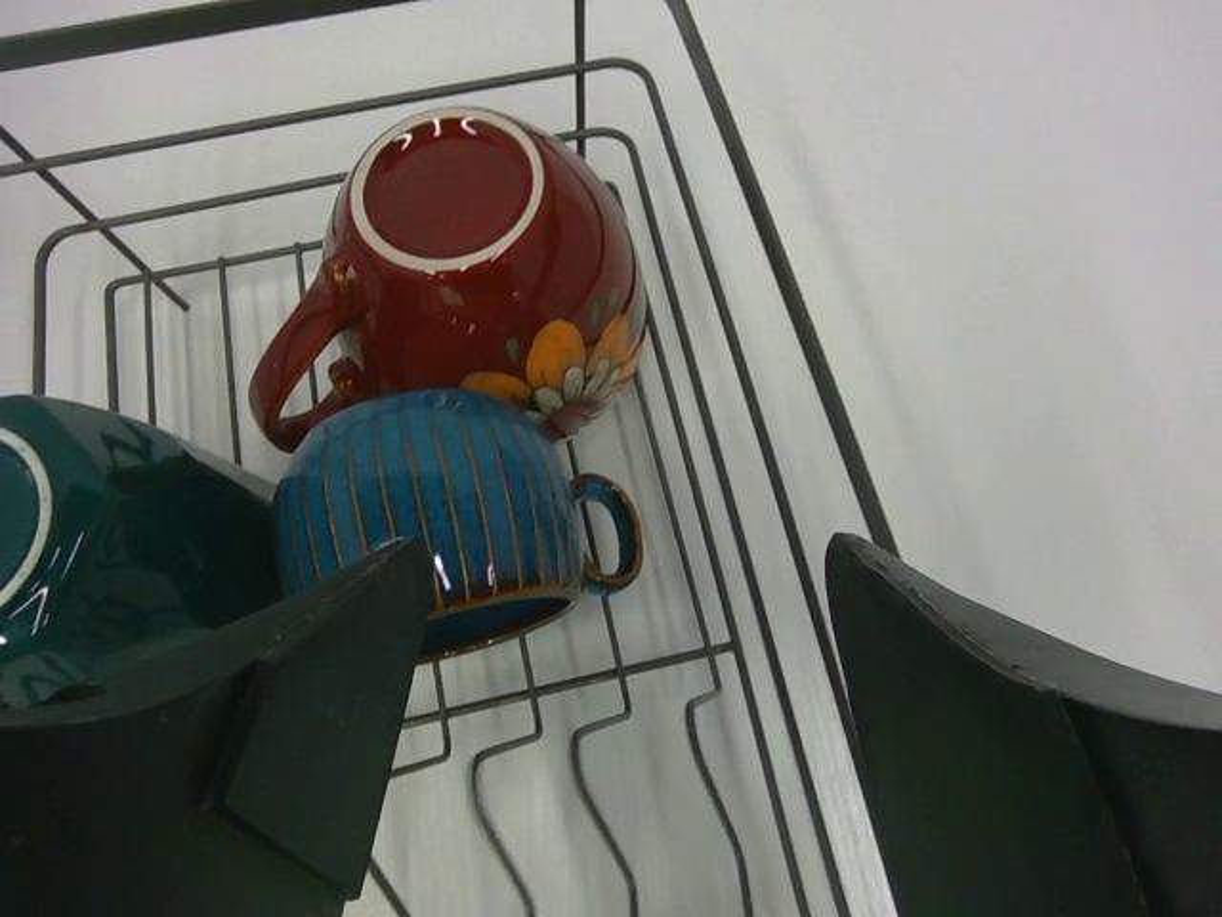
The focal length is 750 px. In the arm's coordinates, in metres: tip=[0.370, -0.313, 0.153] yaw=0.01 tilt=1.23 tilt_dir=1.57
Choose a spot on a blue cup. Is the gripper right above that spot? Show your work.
Blue cup: at (443, 467)
Where the gripper would land: (619, 638)
Error right in the image: about -0.046 m
Error up in the image: about 0.030 m
Image right, in the arm's axes = (cos(yaw), sin(yaw)) = (cos(0.01), sin(0.01)) = (1.000, 0.010)
Image up, in the arm's axes = (-sin(yaw), cos(yaw)) = (-0.010, 1.000)
Move = error right * image right + error up * image up = -0.046 * (1.000, 0.010) + 0.030 * (-0.010, 1.000) = (-0.046, 0.030) m
New position = tip + move = (0.370, -0.313) + (-0.046, 0.030) = (0.324, -0.283) m
Length of the move = sqrt((-0.046)^2 + 0.030^2) = 0.055 m
Lined up (within 0.02 m)? 0.055 >= 0.02, so no
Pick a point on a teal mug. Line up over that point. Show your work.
Teal mug: at (138, 545)
Where the gripper would land: (619, 638)
Error right in the image: about -0.110 m
Error up in the image: about 0.006 m
Image right, in the arm's axes = (cos(yaw), sin(yaw)) = (cos(0.01), sin(0.01)) = (1.000, 0.010)
Image up, in the arm's axes = (-sin(yaw), cos(yaw)) = (-0.010, 1.000)
Move = error right * image right + error up * image up = -0.110 * (1.000, 0.010) + 0.006 * (-0.010, 1.000) = (-0.110, 0.005) m
New position = tip + move = (0.370, -0.313) + (-0.110, 0.005) = (0.260, -0.308) m
Length of the move = sqrt((-0.110)^2 + 0.005^2) = 0.110 m
Lined up already (within 0.02 m)? 0.110 >= 0.02, so no
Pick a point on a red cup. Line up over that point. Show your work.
Red cup: at (482, 272)
Where the gripper would land: (619, 638)
Error right in the image: about -0.038 m
Error up in the image: about 0.083 m
Image right, in the arm's axes = (cos(yaw), sin(yaw)) = (cos(0.01), sin(0.01)) = (1.000, 0.010)
Image up, in the arm's axes = (-sin(yaw), cos(yaw)) = (-0.010, 1.000)
Move = error right * image right + error up * image up = -0.038 * (1.000, 0.010) + 0.083 * (-0.010, 1.000) = (-0.039, 0.083) m
New position = tip + move = (0.370, -0.313) + (-0.039, 0.083) = (0.331, -0.230) m
Length of the move = sqrt((-0.039)^2 + 0.083^2) = 0.092 m
Lined up already (within 0.02 m)? 0.092 >= 0.02, so no
